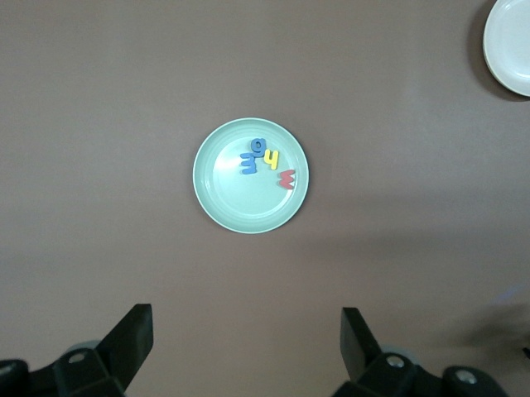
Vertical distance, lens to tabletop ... 22.9 inches
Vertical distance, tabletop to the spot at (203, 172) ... 0.6 inches
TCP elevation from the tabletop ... 16.7 inches
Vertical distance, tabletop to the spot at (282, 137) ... 0.6 inches
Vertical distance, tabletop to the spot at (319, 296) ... 0.0 inches
